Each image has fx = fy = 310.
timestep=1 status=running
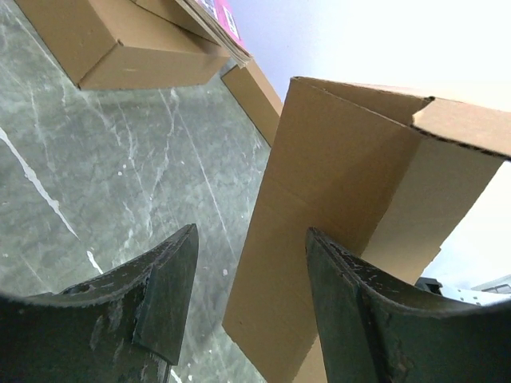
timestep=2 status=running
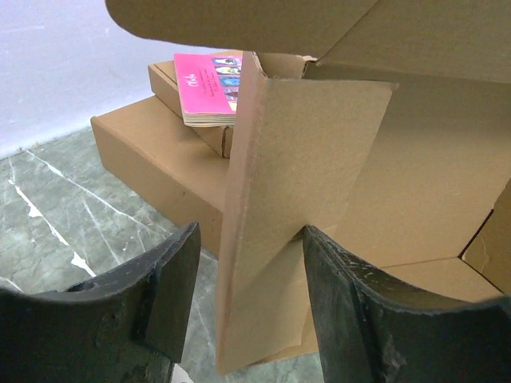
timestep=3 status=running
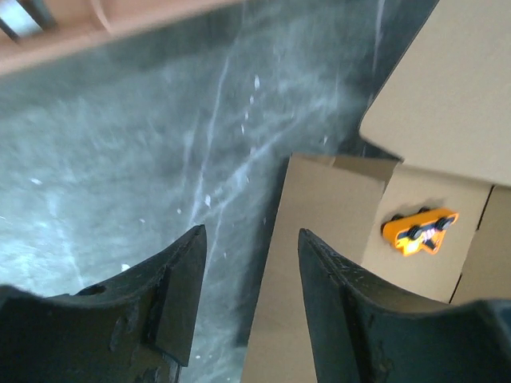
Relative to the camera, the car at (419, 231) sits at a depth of 276 millimetres.
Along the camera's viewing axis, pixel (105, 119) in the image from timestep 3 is 167 millimetres out.
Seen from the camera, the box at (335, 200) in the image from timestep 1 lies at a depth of 142 millimetres.
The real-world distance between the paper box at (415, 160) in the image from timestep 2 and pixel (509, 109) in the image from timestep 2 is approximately 64 millimetres.
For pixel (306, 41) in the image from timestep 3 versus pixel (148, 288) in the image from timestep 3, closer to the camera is pixel (148, 288) in the image from timestep 3.
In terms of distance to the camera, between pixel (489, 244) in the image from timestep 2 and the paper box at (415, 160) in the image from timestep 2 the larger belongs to pixel (489, 244) in the image from timestep 2.
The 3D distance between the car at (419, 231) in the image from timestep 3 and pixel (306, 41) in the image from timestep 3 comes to 188 millimetres.
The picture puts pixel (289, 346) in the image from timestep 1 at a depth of 182 millimetres.
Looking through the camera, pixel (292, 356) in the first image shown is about 181 millimetres away.
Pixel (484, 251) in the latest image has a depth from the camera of 351 millimetres.
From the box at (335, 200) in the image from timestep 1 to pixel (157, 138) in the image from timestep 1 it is 251 millimetres.
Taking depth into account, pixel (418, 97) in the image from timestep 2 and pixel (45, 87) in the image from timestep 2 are 371 millimetres apart.
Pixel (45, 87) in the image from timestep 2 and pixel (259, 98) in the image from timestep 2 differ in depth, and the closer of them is pixel (259, 98) in the image from timestep 2.
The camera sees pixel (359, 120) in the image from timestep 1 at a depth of 128 millimetres.
